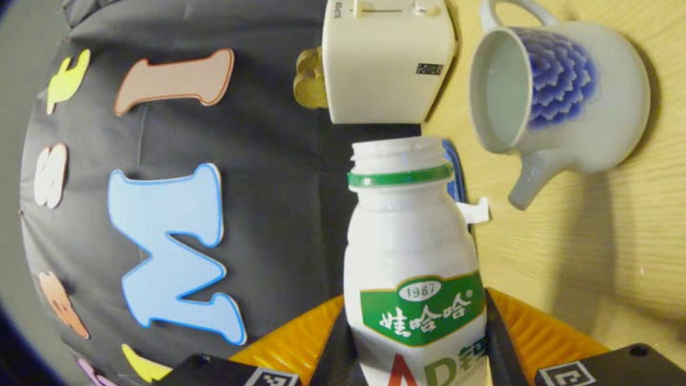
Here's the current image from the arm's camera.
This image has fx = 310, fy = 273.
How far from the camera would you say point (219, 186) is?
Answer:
Roughly 48.4 cm from the viewpoint.
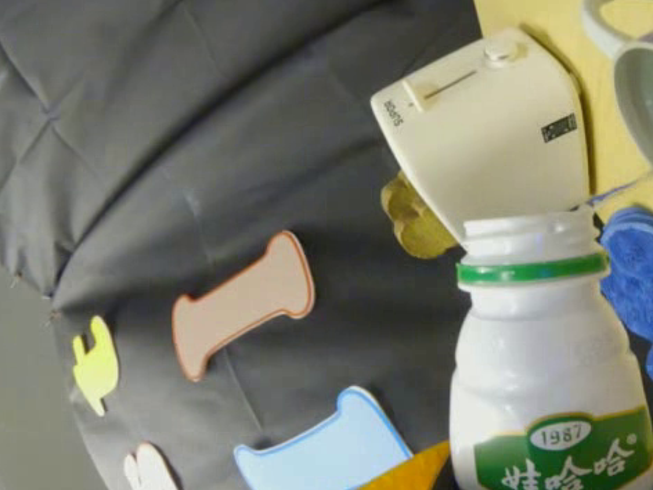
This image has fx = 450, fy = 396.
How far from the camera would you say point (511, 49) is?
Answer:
Roughly 31.0 cm from the viewpoint.
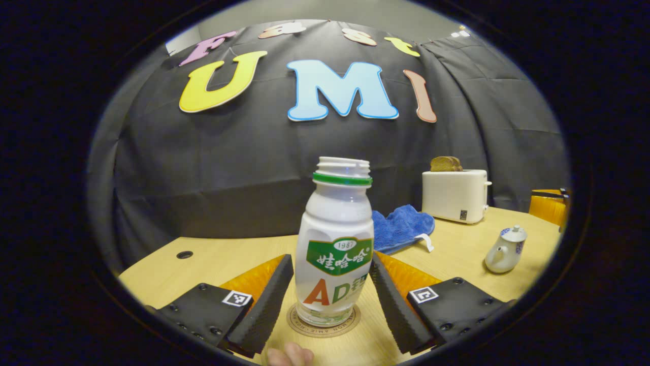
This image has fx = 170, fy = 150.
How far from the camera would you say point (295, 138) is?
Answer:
Roughly 41.4 cm from the viewpoint.
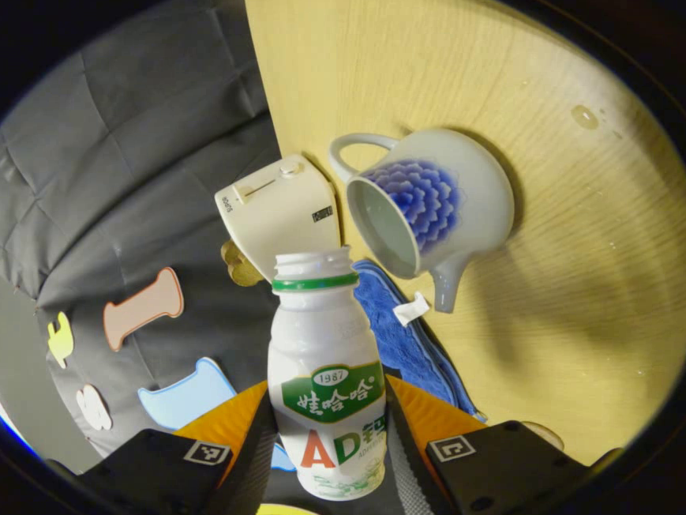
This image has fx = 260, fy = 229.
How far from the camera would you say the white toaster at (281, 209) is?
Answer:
Roughly 33.2 cm from the viewpoint.
